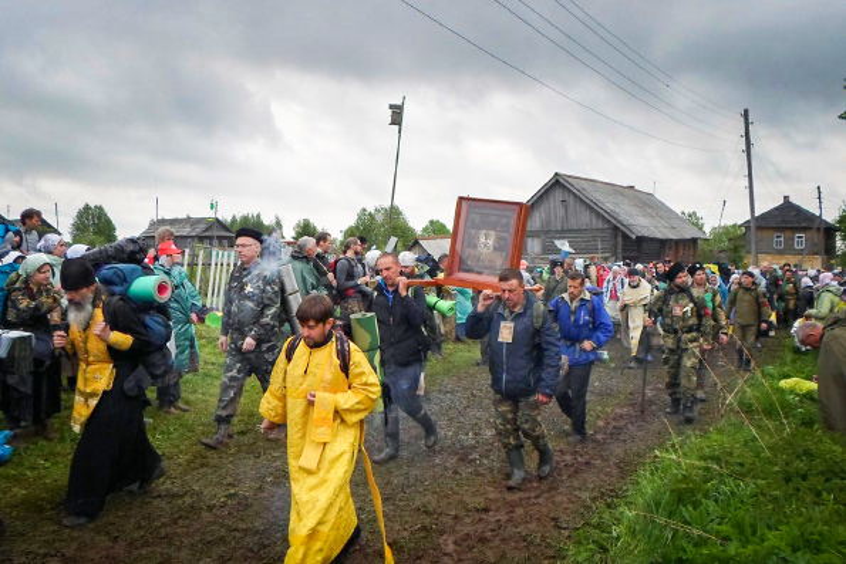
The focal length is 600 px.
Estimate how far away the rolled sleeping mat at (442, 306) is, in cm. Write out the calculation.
Opposite edges: (426, 301), (455, 310)
True size ≈ 30.0 cm
Size in the image = √((455 − 426)² + (310 − 301)²) = 30 px
Distance from the camera = focal length × true size ÷ size in the image = 600 × 30.0 ÷ 30 = 600.0 cm
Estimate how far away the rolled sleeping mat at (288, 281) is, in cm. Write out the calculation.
Opposite edges: (285, 264), (293, 294)
True size ≈ 33.5 cm
Size in the image = √((293 − 285)² + (294 − 264)²) = 31 px
Distance from the camera = focal length × true size ÷ size in the image = 600 × 33.5 ÷ 31 = 648.4 cm
